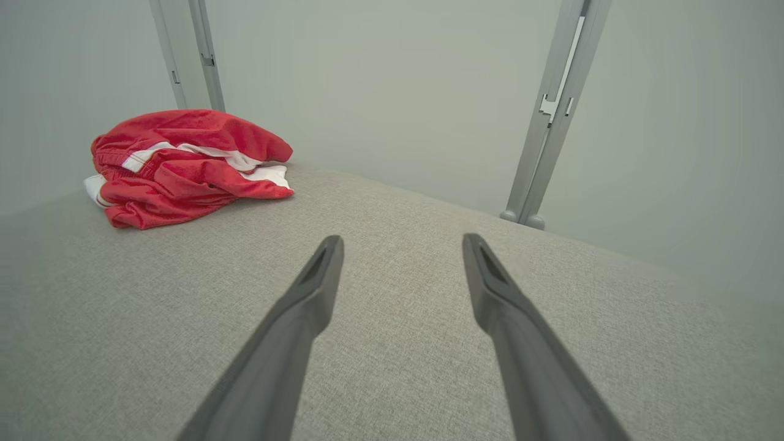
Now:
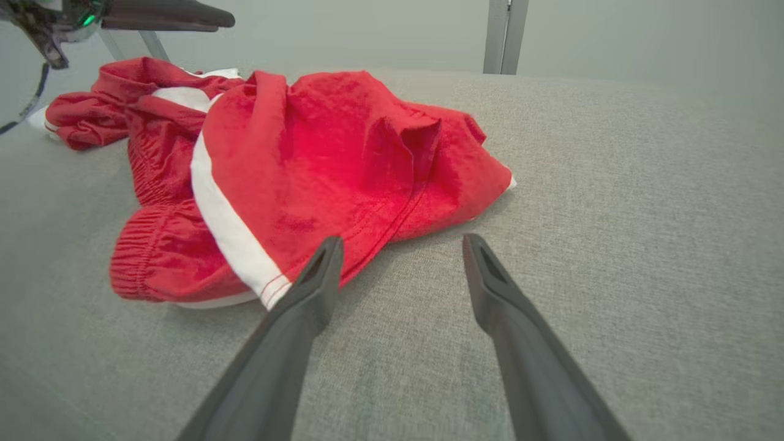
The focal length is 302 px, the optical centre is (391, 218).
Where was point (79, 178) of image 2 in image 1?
[109, 263]
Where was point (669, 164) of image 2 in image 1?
[684, 404]
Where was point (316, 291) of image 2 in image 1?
on the gripper
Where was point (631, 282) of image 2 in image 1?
out of view
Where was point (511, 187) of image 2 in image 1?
hidden
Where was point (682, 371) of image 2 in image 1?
out of view
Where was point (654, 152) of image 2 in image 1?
[670, 384]
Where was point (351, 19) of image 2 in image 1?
[397, 131]
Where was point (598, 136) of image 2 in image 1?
[616, 350]
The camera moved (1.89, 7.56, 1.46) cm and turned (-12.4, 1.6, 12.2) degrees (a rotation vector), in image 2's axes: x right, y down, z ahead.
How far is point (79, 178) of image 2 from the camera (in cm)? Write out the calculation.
Same point in image 1: (109, 263)
Lens distortion: too large to triangulate
Depth ≈ 26.2 cm
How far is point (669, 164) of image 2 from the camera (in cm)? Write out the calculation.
Same point in image 1: (684, 404)
Lens distortion: too large to triangulate
Depth ≈ 20.4 cm
